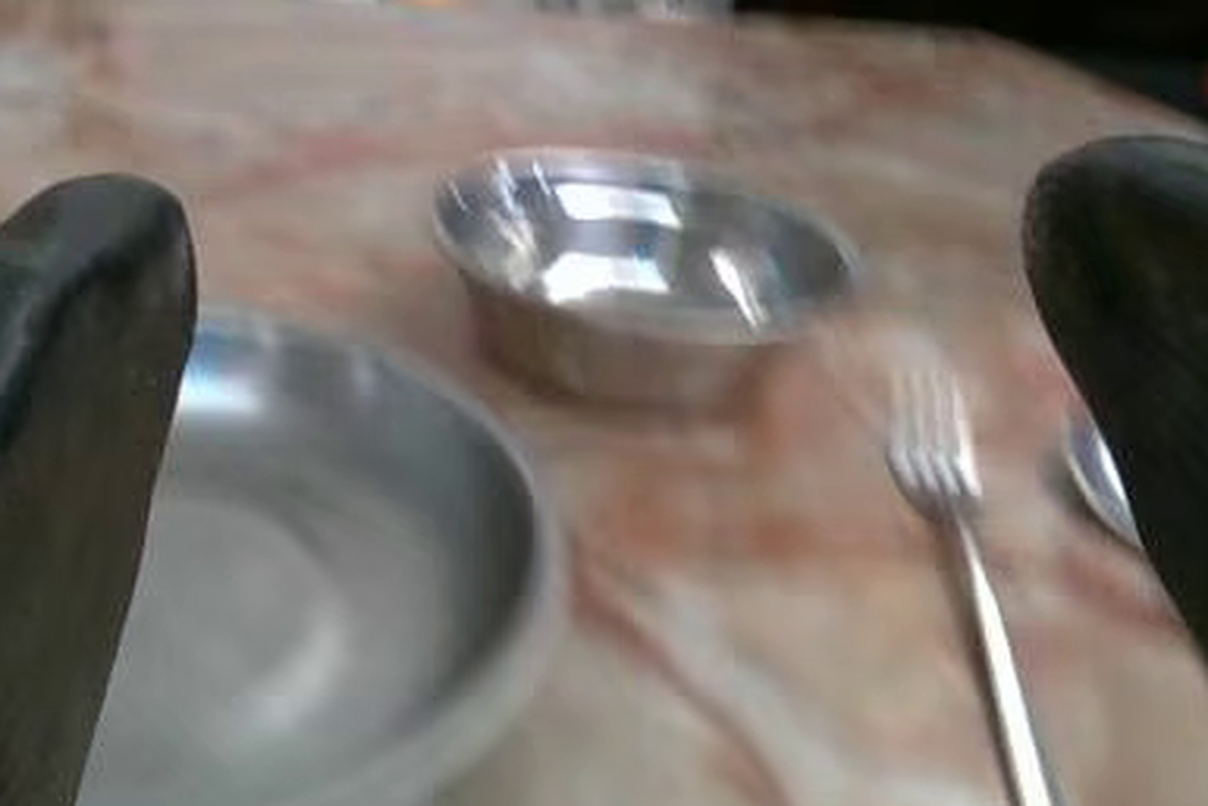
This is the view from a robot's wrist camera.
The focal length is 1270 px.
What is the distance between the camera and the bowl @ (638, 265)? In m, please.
The bowl @ (638, 265) sits about 0.439 metres away.

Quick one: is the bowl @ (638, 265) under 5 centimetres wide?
Nope.

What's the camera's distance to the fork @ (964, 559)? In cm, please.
Roughly 31.9 centimetres from the viewpoint.

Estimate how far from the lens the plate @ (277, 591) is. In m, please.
The plate @ (277, 591) sits about 0.286 metres away.

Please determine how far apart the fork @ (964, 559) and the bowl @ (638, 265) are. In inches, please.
roughly 6.1 inches

